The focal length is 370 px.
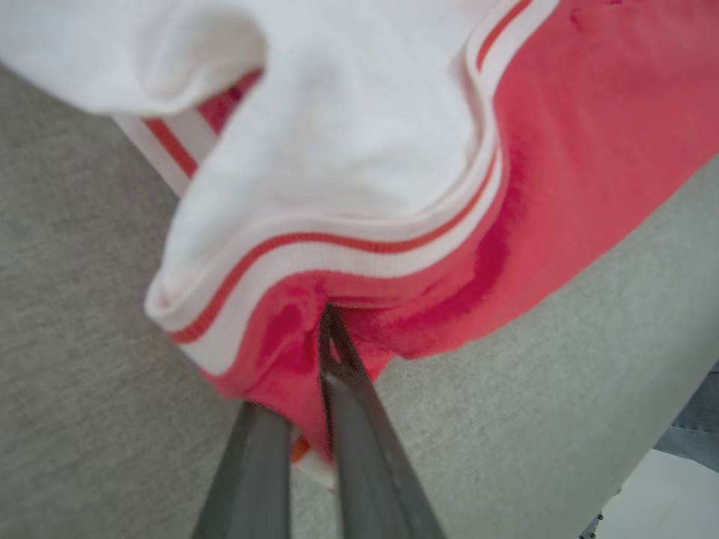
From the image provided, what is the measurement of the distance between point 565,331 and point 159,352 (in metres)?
0.160

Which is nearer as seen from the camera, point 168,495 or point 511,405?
point 168,495

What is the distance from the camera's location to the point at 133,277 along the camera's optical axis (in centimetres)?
8.6

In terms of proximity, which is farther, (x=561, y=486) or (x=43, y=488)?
(x=561, y=486)

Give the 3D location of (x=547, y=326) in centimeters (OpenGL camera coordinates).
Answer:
(7.7, -2.3, -16.4)

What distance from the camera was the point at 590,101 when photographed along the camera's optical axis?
16.7 cm

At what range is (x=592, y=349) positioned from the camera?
0.587 feet

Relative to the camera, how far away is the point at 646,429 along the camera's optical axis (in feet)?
0.675

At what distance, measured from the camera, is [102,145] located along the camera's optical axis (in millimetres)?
81

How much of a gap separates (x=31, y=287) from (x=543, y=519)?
0.695 feet

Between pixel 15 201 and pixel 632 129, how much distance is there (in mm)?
235

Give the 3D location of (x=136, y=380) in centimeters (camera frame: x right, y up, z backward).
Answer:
(-5.6, -2.8, -8.7)

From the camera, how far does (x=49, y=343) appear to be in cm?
7.8

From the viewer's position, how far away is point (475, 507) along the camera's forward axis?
148mm

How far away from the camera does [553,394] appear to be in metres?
0.168

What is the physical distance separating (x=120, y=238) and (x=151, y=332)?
0.025m

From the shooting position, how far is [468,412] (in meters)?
0.144

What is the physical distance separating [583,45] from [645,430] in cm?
18.9

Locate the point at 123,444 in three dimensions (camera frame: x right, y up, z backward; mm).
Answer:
(-59, -44, -86)

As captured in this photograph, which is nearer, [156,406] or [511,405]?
[156,406]

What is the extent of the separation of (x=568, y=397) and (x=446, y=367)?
2.83 inches
